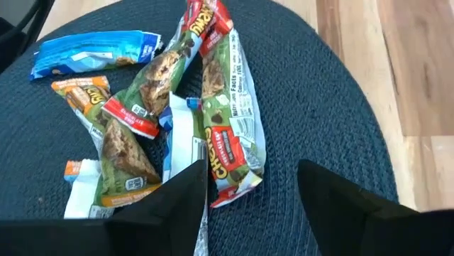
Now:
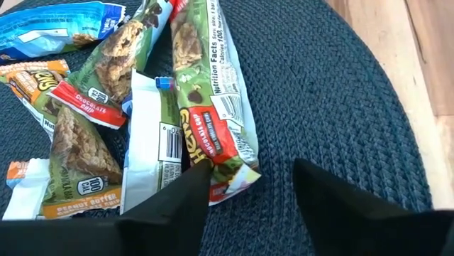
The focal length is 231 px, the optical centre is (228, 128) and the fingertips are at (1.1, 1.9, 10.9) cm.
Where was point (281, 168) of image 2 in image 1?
[286, 177]
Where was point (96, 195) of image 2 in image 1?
[138, 191]
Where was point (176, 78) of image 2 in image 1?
[203, 104]
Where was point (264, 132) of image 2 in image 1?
[273, 148]
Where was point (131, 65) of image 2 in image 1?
[167, 87]
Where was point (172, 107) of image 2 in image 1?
[201, 124]
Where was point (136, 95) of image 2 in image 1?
[175, 114]
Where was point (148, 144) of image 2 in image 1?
[184, 153]
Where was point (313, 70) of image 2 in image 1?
[314, 100]
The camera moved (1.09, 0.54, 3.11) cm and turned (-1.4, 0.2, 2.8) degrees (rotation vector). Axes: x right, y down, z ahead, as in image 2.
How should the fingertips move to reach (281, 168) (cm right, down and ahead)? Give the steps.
In image 1: (286, 177)
Lens distortion: small
With the camera's turn undone = (286, 177) rotated by (1.4, -0.2, -2.8) degrees = (287, 168)
Shift in x = 287 - 281 = 6 px, too small to triangulate
Depth ≈ 11.2 cm
Right of the camera = (x - centre x) * depth / focal length = (281 - 228) * 11.2 / 231 = 2.6 cm
Down from the camera = (y - centre y) * depth / focal length = (168 - 128) * 11.2 / 231 = 1.9 cm
From the fingertips = (right, down, depth) - fingertips = (2.6, 1.9, 11.2) - (1.1, 1.9, 10.9) = (1.5, 0.0, 0.3) cm
Would the fingertips close on that exact spot? yes
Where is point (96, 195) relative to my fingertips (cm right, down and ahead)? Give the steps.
In image 1: (138, 191)
Lens distortion: small
With the camera's turn undone = (138, 191) rotated by (1.4, -0.2, -2.8) degrees = (141, 189)
Shift in x = 141 - 96 = 45 px
Pixels from centre = 141 - 228 = -87 px
Depth = (focal length * move right - pixels from centre * move ahead) / shift = (231 * 1.09 - (-87) * 3.11) / 45 = (251.79 - (-270.57)) / 45 = 522.36 / 45 = 11.6 cm
Right of the camera ≈ -6.8 cm
Down from the camera ≈ 3.4 cm
From the fingertips = (right, down, depth) - fingertips = (-6.8, 3.4, 11.6) - (1.1, 1.9, 10.9) = (-7.9, 1.5, 0.7) cm
Would the fingertips close on that exact spot? no
